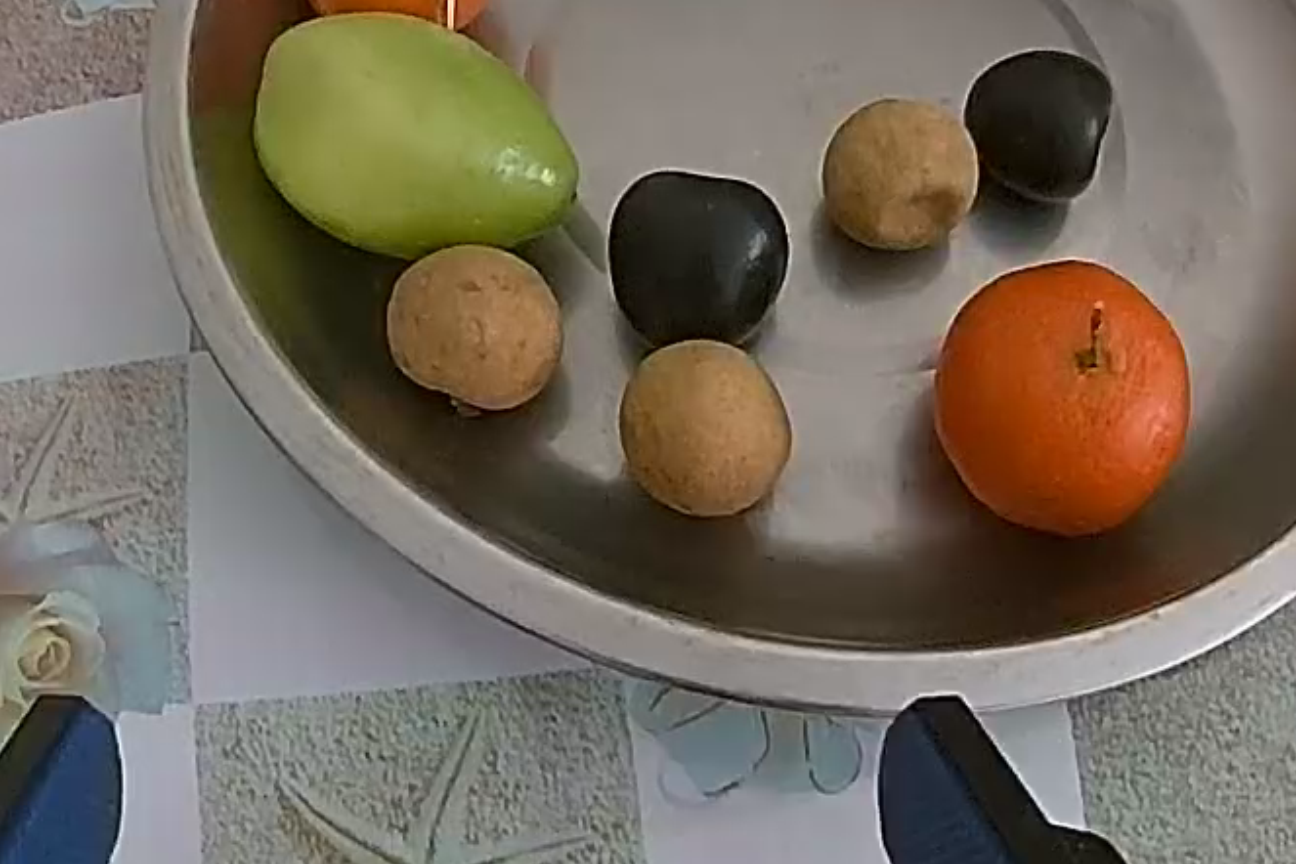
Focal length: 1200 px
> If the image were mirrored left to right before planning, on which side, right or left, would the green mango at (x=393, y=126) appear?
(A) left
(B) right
(B)
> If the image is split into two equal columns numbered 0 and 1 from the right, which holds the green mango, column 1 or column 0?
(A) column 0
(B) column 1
(B)
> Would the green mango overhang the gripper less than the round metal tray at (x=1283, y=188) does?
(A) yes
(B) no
(A)
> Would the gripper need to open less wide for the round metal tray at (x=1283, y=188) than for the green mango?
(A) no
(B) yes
(A)
